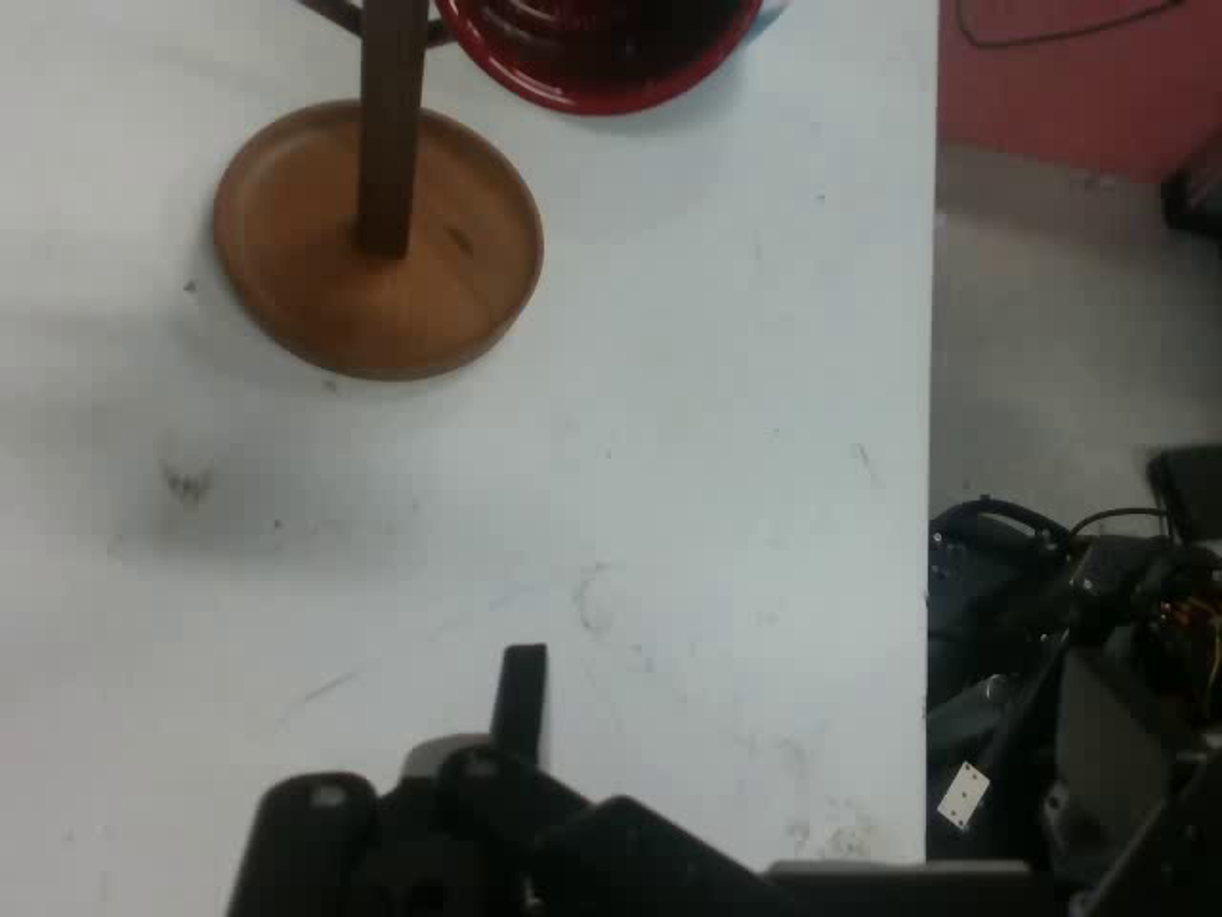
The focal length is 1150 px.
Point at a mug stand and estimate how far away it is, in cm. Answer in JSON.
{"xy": [377, 239], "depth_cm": 52.2}
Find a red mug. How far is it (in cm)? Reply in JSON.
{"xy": [602, 46], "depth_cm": 39.0}
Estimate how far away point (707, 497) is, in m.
0.529
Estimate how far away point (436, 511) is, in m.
0.500
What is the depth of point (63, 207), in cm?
52.9
